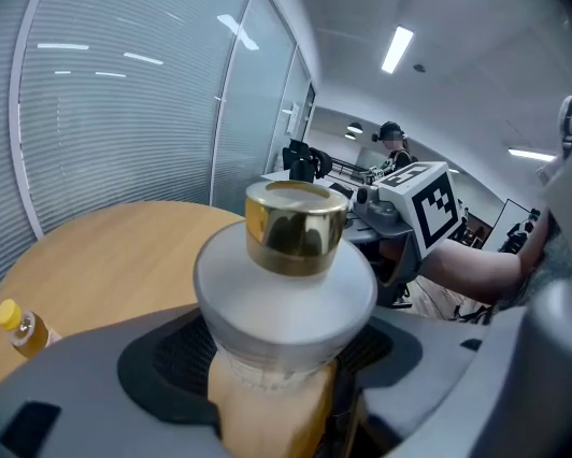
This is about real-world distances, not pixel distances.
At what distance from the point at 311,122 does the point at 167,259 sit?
4.239m

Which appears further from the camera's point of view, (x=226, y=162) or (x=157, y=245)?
(x=226, y=162)

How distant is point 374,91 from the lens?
272.1cm

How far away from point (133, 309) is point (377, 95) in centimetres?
466.7

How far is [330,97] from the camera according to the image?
3.067 metres

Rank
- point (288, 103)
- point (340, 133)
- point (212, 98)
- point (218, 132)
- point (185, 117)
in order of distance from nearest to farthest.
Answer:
1. point (185, 117)
2. point (212, 98)
3. point (218, 132)
4. point (288, 103)
5. point (340, 133)

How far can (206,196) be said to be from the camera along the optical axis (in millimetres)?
1202

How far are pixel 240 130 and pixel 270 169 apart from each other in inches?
42.54

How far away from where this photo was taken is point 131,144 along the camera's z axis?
0.493m

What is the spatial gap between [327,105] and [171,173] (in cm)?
387.0

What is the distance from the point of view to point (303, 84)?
2135mm

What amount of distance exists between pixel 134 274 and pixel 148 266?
0.045 m

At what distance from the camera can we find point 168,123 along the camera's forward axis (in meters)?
0.620

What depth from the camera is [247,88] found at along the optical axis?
105.3 centimetres

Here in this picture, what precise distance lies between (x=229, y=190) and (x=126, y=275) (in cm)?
130.1

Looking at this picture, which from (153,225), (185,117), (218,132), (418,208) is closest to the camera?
(418,208)

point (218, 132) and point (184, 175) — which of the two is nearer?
point (184, 175)

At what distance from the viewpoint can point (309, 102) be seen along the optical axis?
9.930 feet

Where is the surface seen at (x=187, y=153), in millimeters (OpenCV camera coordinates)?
(-599, -467, 838)

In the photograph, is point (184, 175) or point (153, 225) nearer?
point (153, 225)

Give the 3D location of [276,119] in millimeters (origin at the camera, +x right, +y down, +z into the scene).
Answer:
(-100, -1379, 1809)

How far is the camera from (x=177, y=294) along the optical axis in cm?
32.0

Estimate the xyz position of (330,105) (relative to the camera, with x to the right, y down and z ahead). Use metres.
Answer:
(1.076, -2.844, 3.171)
